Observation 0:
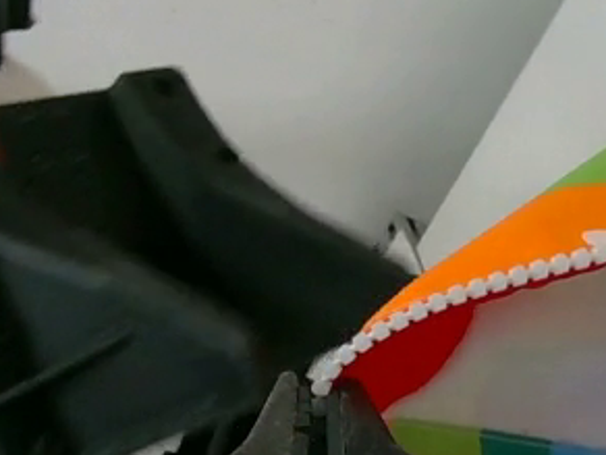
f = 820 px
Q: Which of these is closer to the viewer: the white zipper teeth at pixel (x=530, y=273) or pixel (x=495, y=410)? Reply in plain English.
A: Checking the white zipper teeth at pixel (x=530, y=273) against pixel (x=495, y=410), the one with less depth is the white zipper teeth at pixel (x=530, y=273).
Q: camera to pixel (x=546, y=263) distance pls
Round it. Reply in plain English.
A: The camera is separated from pixel (x=546, y=263) by 14 cm.
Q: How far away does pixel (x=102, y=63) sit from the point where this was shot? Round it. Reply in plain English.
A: The picture puts pixel (x=102, y=63) at a depth of 69 cm.
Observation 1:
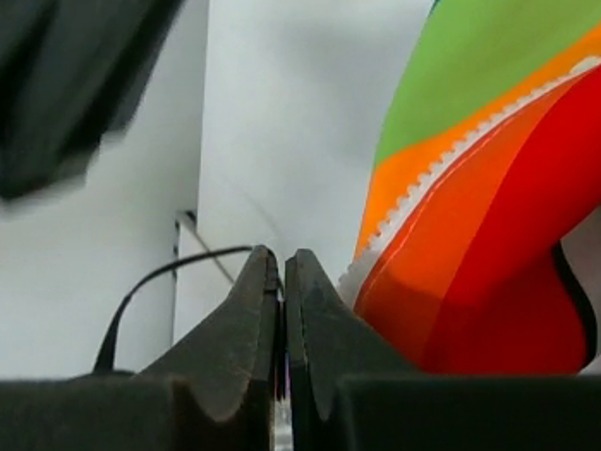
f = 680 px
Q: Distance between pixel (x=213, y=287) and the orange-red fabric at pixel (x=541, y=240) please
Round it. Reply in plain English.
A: Between pixel (x=213, y=287) and the orange-red fabric at pixel (x=541, y=240), the distance is 53 cm.
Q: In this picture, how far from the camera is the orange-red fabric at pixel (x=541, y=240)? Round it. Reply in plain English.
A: From where the picture was taken, the orange-red fabric at pixel (x=541, y=240) is about 14 cm away.
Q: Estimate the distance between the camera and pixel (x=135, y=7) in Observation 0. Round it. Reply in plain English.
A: The z-distance from the camera to pixel (x=135, y=7) in Observation 0 is 67 cm.
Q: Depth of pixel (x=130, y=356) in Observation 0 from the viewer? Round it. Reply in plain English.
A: The depth of pixel (x=130, y=356) in Observation 0 is 18 cm.
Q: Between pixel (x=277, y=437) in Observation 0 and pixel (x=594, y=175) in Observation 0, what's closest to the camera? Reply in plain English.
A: Of pixel (x=277, y=437) in Observation 0 and pixel (x=594, y=175) in Observation 0, the camera is closer to pixel (x=277, y=437) in Observation 0.
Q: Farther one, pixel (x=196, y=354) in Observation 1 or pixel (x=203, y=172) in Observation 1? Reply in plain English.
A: Of pixel (x=196, y=354) in Observation 1 and pixel (x=203, y=172) in Observation 1, the one with the larger depth is pixel (x=203, y=172) in Observation 1.
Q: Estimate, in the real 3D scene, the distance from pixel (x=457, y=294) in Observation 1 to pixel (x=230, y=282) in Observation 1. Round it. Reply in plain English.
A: distance from pixel (x=457, y=294) in Observation 1 to pixel (x=230, y=282) in Observation 1 is roughly 48 cm
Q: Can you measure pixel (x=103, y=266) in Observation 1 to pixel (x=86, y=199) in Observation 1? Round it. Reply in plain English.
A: The segment joining pixel (x=103, y=266) in Observation 1 and pixel (x=86, y=199) in Observation 1 has a length of 9 cm.
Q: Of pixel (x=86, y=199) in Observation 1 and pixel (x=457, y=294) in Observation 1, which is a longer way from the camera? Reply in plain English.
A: Of pixel (x=86, y=199) in Observation 1 and pixel (x=457, y=294) in Observation 1, the camera is farther from pixel (x=86, y=199) in Observation 1.
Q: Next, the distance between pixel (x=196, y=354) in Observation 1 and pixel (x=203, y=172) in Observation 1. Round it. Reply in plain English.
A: A straight line from pixel (x=196, y=354) in Observation 1 to pixel (x=203, y=172) in Observation 1 would be 59 cm long.
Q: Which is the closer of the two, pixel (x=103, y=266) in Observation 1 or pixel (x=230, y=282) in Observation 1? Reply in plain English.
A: Checking pixel (x=103, y=266) in Observation 1 against pixel (x=230, y=282) in Observation 1, the one with less depth is pixel (x=230, y=282) in Observation 1.
